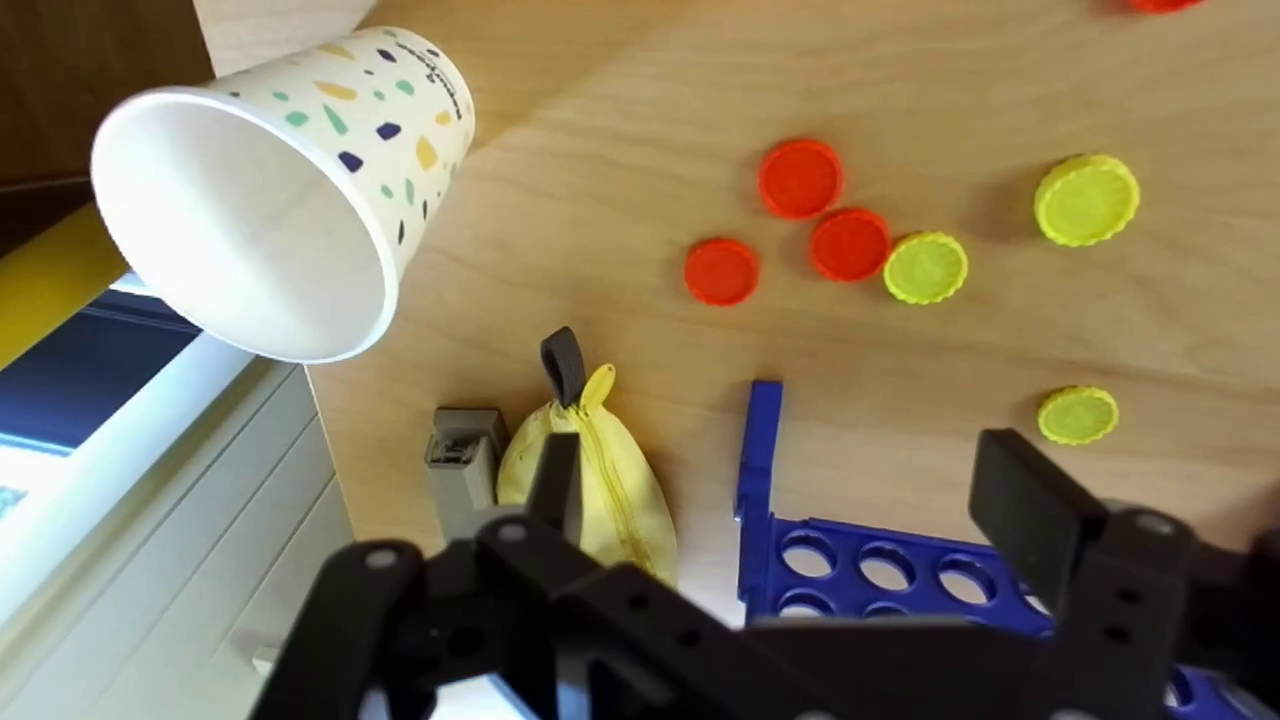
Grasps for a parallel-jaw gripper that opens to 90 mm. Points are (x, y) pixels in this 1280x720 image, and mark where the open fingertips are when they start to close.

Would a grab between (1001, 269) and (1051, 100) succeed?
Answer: No

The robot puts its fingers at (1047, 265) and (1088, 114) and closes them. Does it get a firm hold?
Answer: Yes

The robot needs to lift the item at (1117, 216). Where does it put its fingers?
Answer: [[1006, 231], [1162, 152]]

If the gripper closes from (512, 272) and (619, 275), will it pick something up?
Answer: No

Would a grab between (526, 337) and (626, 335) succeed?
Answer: Yes

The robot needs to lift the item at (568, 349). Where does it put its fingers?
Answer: [[509, 326], [660, 383]]

